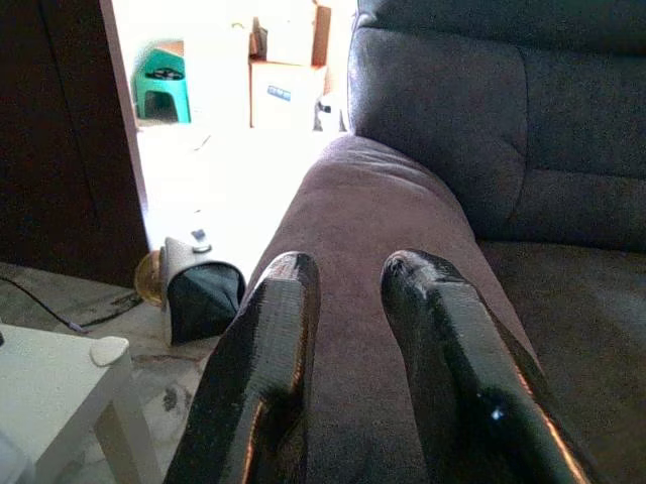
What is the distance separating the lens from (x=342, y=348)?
10.97 inches

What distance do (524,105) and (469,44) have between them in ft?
0.459

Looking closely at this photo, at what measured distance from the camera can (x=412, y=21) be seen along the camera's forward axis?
70.7cm

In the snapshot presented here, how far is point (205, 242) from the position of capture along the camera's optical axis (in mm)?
1028

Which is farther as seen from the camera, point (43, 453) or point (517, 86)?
point (517, 86)

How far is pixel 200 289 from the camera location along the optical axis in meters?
1.009

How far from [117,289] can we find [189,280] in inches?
16.06

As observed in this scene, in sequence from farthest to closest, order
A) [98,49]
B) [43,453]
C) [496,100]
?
[98,49], [496,100], [43,453]

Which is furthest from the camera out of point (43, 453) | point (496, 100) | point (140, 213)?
point (140, 213)

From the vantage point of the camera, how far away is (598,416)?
42.0 centimetres

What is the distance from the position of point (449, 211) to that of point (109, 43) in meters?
0.825

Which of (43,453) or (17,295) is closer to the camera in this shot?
(43,453)

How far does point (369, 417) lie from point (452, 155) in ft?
1.829

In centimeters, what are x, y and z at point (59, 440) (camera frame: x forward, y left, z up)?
(47.6, 31.4, -23.0)

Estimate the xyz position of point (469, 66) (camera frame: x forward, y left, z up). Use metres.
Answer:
(0.693, -0.240, 0.302)

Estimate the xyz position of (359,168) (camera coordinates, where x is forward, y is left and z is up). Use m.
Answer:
(0.601, -0.046, 0.109)

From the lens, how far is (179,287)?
97.9 cm

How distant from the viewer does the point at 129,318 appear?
1150mm

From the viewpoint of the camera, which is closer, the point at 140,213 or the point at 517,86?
the point at 517,86

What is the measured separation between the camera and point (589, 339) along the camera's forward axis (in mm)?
507

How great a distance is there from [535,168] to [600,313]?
0.276 meters

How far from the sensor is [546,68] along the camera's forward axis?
0.699 metres

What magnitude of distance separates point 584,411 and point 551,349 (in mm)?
84
